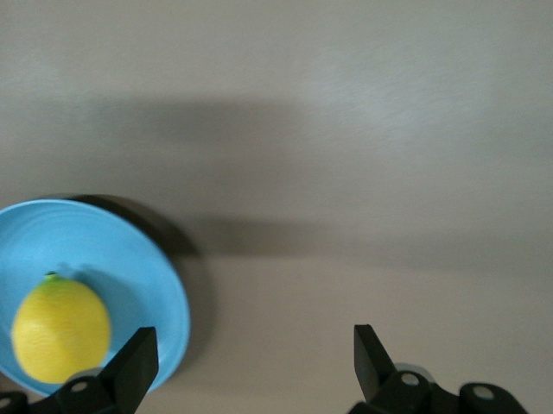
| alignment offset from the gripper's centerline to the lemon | left by 0.15 m; down by 0.04 m |
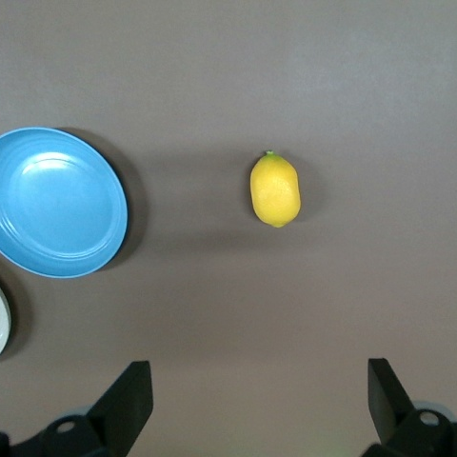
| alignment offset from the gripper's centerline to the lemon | right by 0.00 m; up by 0.08 m |
